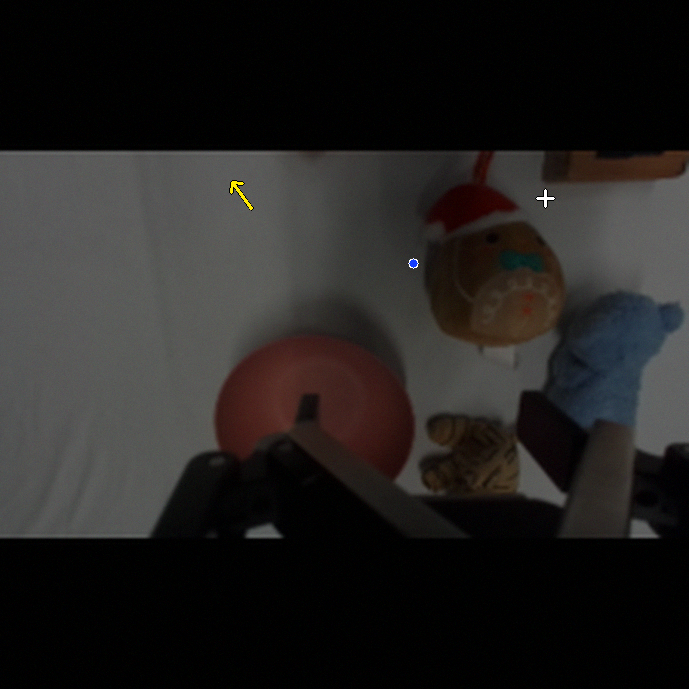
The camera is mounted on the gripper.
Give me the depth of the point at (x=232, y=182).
322 millimetres.
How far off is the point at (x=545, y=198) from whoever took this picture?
318 millimetres.
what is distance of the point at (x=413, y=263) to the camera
338 millimetres.
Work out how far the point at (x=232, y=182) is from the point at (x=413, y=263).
174 millimetres.
